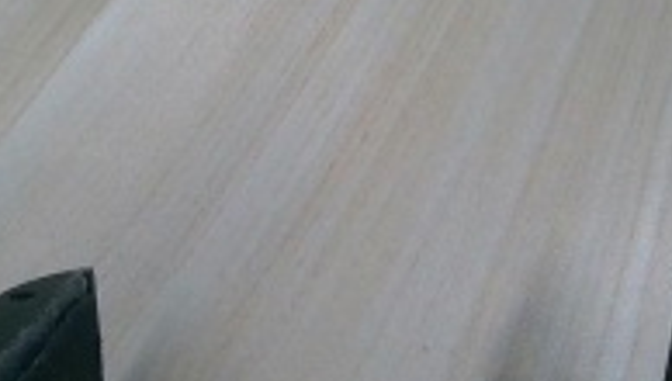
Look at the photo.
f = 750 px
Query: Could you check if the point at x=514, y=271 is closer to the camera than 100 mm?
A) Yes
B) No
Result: B)
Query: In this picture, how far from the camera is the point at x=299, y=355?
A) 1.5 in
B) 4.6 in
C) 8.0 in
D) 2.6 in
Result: B)
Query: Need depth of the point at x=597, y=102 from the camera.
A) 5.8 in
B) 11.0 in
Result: A)
